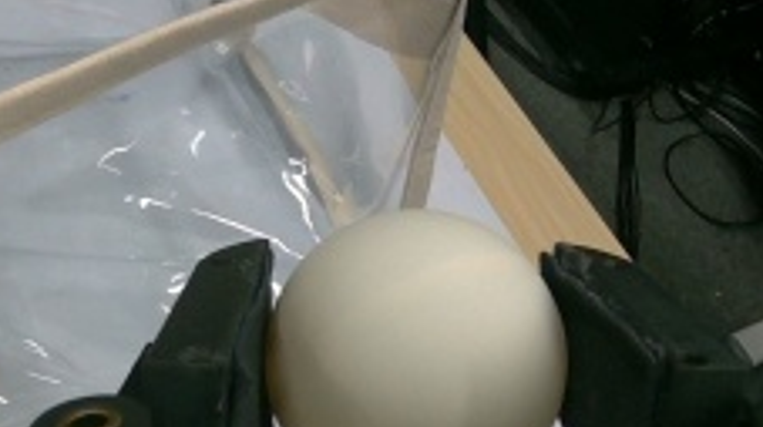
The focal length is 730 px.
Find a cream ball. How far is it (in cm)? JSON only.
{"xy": [415, 358], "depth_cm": 8.1}
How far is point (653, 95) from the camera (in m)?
1.649
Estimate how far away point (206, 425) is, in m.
0.071
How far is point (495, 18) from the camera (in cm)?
154.0
